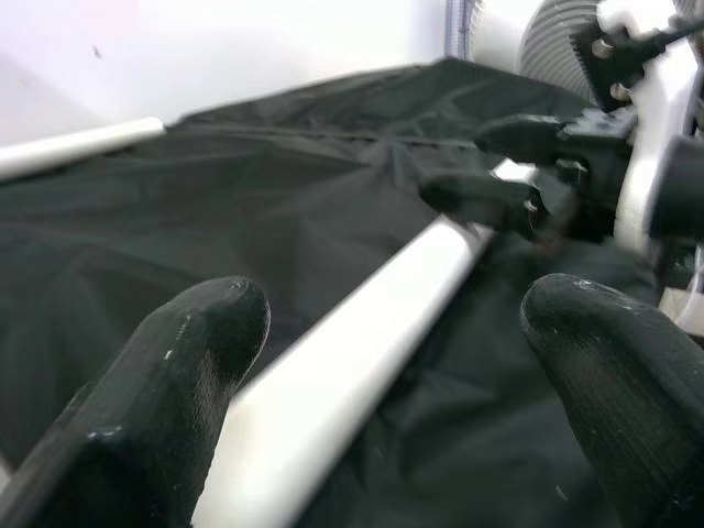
(1) How far do you reckon the surface at (351, 510) is from the surface at (20, 204)? No need to be exact.
Solution: ~43cm
(2) From the camera, how far is the surface at (421, 457)? No need to be exact.
Solution: ~17cm
(3) Report the depth value at the surface at (638, 182). No need to be exact.
Solution: ~19cm
(4) From where the camera stands, is the surface at (600, 35) or the surface at (2, 111) closer?
Solution: the surface at (600, 35)
(5) Work out how far the surface at (480, 28) is from the camera's viewpoint. No need to be exact.
Solution: ~63cm
(6) Relative to the camera, is the surface at (20, 204) nearer than the surface at (351, 510)? Yes or no?
Solution: no
(7) Quick check: how far is the surface at (2, 111) from the surface at (638, 182)? No need to be exact.
Solution: ~64cm
